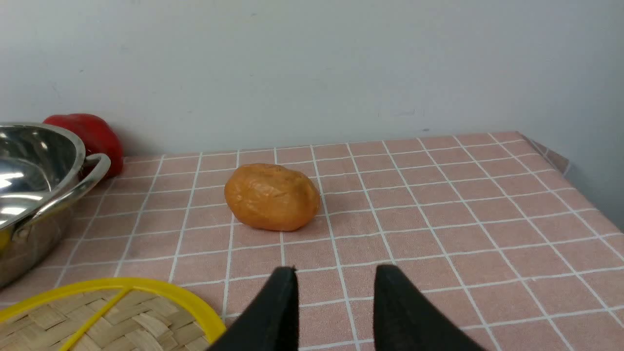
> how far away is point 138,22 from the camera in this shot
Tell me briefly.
Roughly 46.3cm.
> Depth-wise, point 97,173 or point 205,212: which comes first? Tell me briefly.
Point 97,173 is closer to the camera.
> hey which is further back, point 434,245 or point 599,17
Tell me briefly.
Point 599,17 is further away.
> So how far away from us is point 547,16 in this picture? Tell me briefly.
Its depth is about 49.0cm.
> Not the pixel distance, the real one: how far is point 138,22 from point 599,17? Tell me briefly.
Straight line: 50.4cm.
